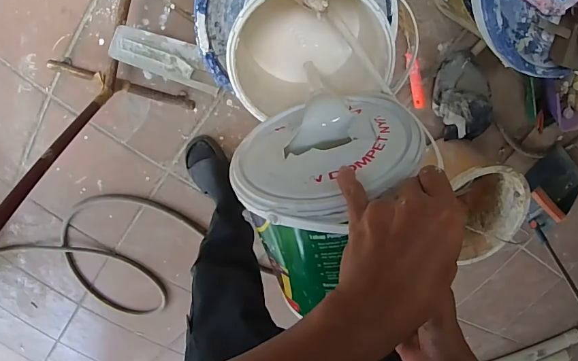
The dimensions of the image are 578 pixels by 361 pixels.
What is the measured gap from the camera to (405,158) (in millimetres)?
337

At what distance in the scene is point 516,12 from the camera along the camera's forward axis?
0.57m

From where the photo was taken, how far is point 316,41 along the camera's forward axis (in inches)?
22.81

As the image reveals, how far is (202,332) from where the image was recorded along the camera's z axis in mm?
622

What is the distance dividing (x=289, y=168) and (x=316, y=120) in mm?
68

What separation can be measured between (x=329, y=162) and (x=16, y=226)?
1.34 metres

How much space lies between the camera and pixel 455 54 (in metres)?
0.95

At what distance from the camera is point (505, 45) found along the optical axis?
0.60 m

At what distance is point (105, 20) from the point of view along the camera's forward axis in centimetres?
88.8

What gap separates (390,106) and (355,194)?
14.4 cm

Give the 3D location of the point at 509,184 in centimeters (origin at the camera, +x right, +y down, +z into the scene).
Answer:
(57.3, 2.9, 98.6)

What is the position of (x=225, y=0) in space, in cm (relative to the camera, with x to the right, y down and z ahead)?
(-9.2, -26.0, 56.2)

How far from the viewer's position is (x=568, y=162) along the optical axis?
1.16 m

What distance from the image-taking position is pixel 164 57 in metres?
0.89

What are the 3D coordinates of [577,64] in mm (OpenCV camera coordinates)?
(510, -179, 584)

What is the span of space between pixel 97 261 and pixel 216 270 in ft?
2.52
